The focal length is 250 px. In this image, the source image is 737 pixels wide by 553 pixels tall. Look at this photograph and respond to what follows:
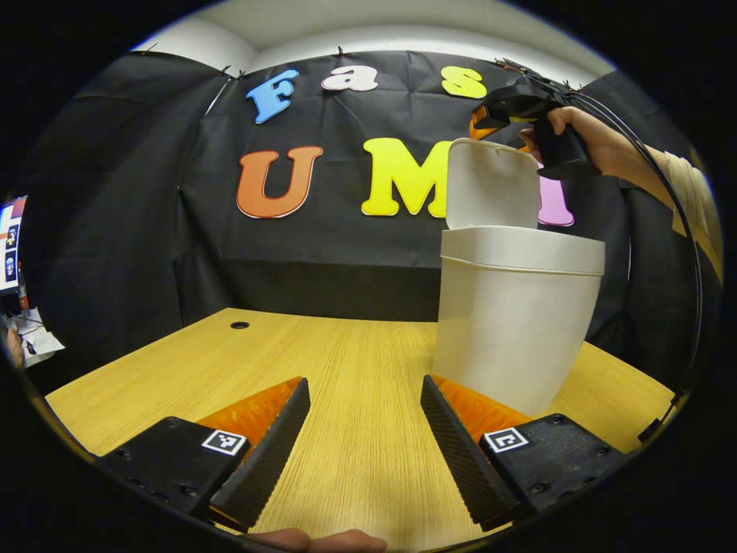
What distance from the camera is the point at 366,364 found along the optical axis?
419 mm

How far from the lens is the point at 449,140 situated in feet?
2.164

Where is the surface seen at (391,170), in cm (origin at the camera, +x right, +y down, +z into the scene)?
(7.1, -36.4, 67.8)

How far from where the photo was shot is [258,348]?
1.451 feet

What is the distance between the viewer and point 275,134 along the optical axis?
68.8cm

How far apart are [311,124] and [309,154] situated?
15.6cm

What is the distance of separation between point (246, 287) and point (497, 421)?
30.50 inches

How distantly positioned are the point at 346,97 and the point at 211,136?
53.9 cm

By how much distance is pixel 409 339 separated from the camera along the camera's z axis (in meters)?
0.540

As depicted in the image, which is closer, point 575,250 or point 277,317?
point 575,250

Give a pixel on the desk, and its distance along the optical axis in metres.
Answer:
(340, 368), 0.398 metres

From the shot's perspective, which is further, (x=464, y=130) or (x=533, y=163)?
(x=464, y=130)

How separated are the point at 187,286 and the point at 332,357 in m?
0.643

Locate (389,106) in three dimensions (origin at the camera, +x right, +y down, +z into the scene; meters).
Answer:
(0.074, -0.673, 0.655)

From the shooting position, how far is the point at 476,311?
0.772 ft

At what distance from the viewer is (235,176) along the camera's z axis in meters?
0.690

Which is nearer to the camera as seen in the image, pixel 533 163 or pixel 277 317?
pixel 533 163

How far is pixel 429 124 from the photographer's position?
657 millimetres
